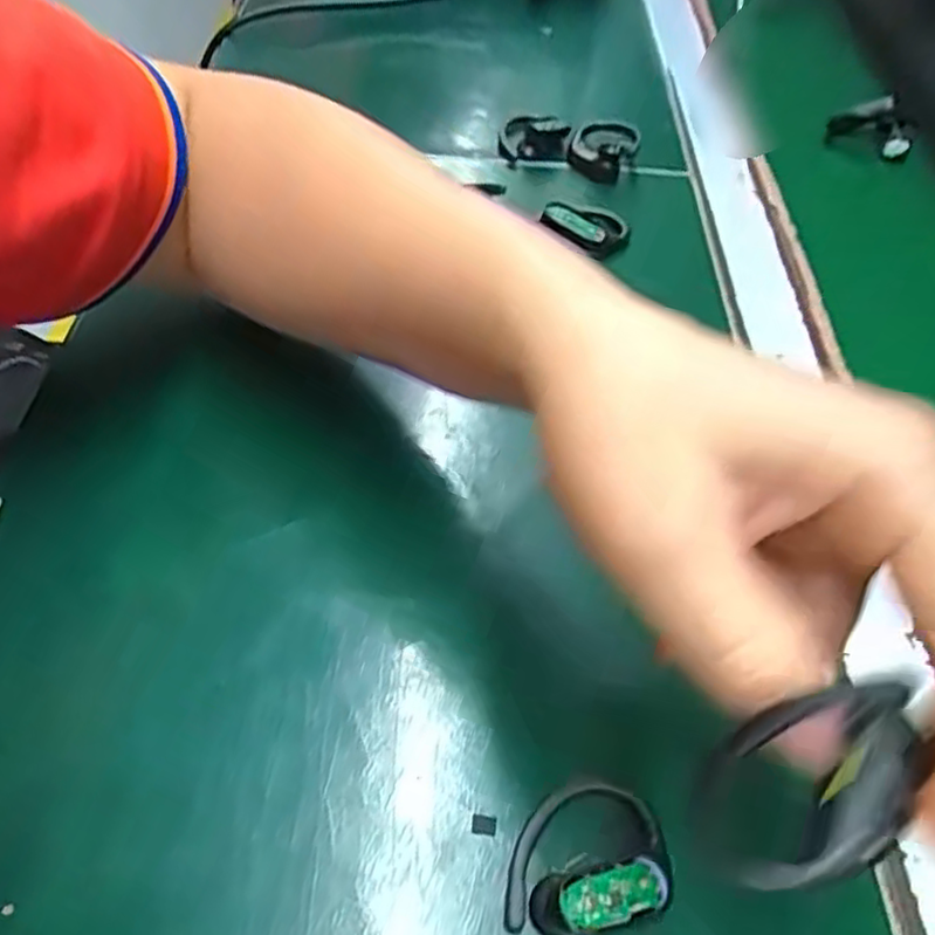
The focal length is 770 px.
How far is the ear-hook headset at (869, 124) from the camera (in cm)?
48.0
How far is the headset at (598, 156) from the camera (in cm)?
43.8
